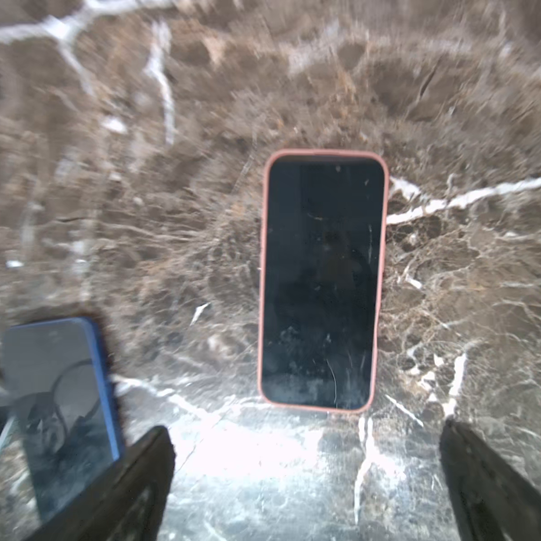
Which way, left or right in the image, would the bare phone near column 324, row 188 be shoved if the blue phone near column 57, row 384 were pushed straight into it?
right
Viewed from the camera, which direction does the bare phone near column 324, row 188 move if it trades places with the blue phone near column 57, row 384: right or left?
left
